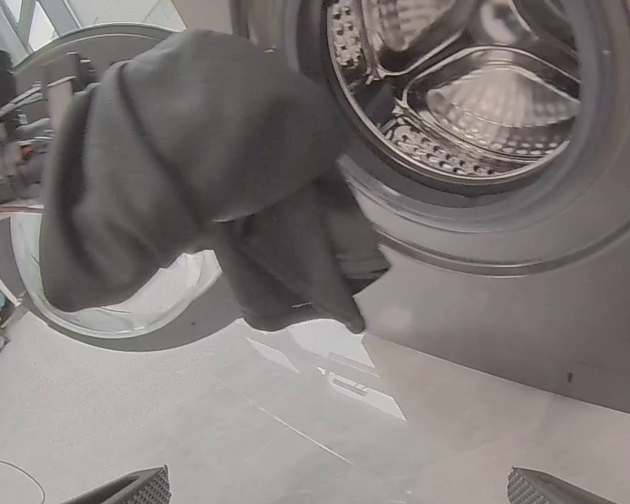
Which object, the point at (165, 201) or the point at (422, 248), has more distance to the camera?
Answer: the point at (422, 248)
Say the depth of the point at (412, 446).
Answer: about 504 mm
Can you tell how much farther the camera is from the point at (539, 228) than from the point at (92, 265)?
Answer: about 169 mm
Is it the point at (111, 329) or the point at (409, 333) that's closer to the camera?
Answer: the point at (111, 329)
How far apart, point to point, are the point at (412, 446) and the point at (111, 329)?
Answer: about 480 mm
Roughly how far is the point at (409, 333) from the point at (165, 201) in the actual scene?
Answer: about 534 mm
